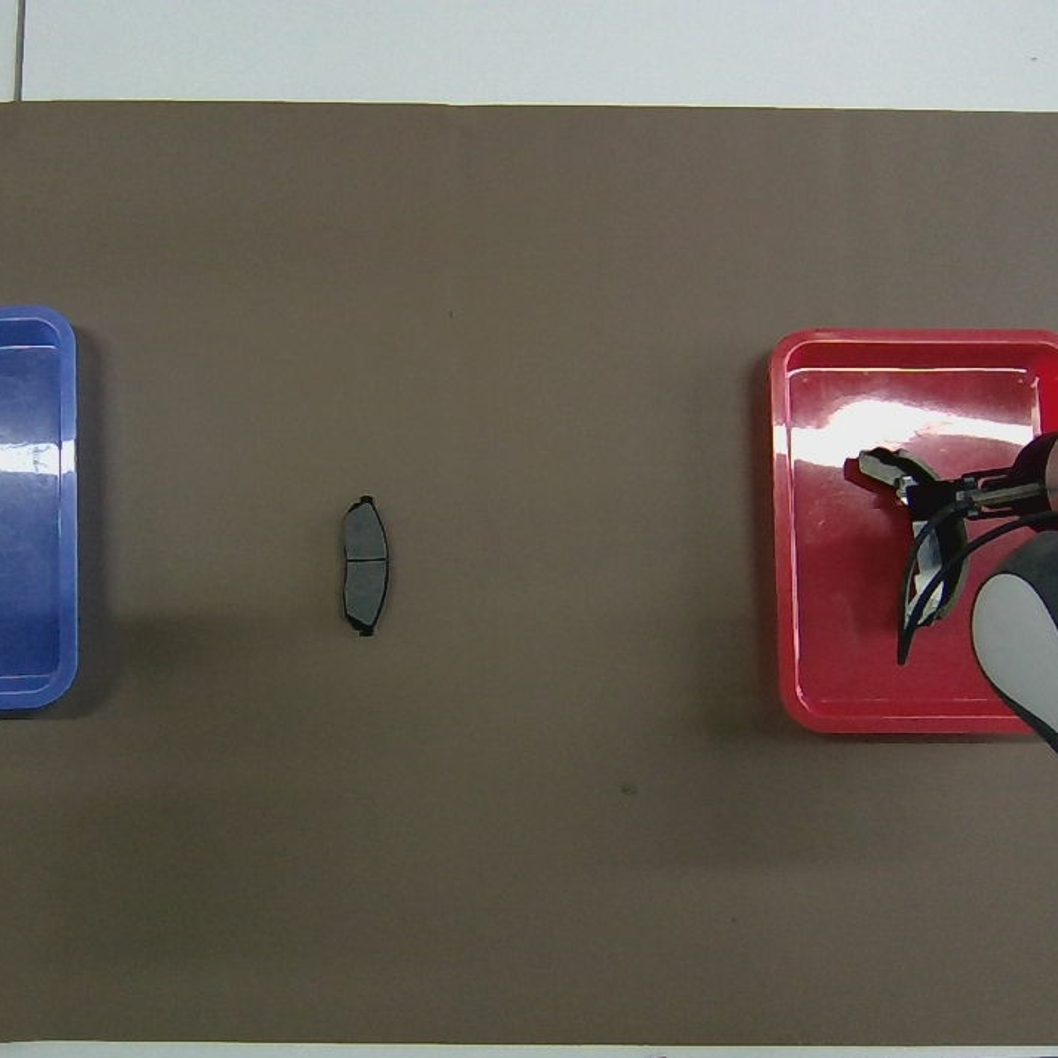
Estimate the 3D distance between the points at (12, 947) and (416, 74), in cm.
81.6
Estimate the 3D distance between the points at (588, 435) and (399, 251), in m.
0.23
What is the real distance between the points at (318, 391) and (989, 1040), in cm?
76.1
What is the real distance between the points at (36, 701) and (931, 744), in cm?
72.9
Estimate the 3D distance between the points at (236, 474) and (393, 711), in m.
0.24
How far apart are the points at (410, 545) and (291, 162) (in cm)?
35.4
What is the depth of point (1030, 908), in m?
0.82
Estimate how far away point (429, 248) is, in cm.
88.7
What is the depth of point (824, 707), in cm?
82.2
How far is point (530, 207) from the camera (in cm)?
88.9
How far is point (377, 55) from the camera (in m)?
0.91
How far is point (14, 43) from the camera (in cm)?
91.4
